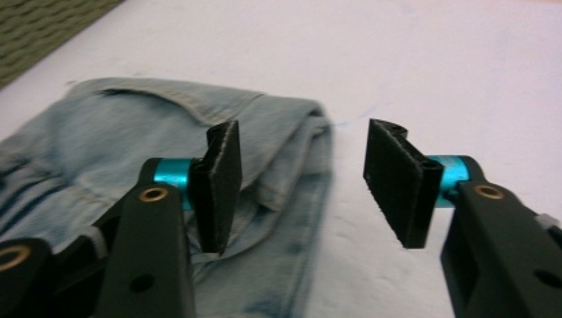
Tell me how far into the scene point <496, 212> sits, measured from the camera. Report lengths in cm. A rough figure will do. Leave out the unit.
7
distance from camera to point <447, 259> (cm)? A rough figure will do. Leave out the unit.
8
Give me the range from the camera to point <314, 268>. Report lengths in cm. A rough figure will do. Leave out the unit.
16
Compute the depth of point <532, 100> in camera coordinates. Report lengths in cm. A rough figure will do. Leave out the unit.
20
